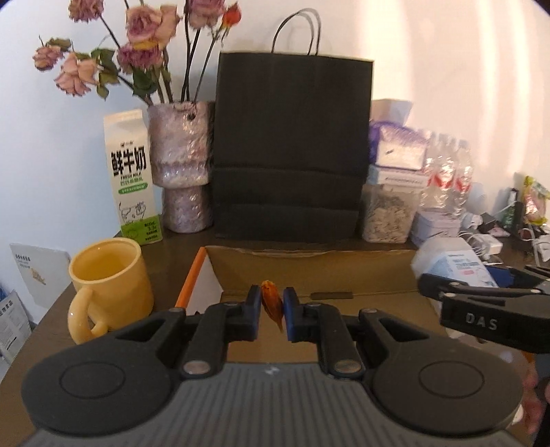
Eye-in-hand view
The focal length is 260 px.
At what distance from the camera does point (x=376, y=139) appear? (Unit: centimeters) Just the number.
36.9
How far is point (x=417, y=127) away from point (x=191, y=278)? (Unit: centimeters) Just the number.
54.2
Find the distance between point (x=191, y=278) and the camera. (Unit: centimeters) Just the number.
23.7
Depth order question: does point (x=304, y=145) come after point (x=417, y=127) going away from the camera? True or false?
False.
What is the range offset of point (x=73, y=109) behind point (x=168, y=315)? (Unit: centimeters) Just the number.
36.5
Can you tell how far point (x=135, y=29) is from the camera? (Unit: centimeters) Just the number.
22.1
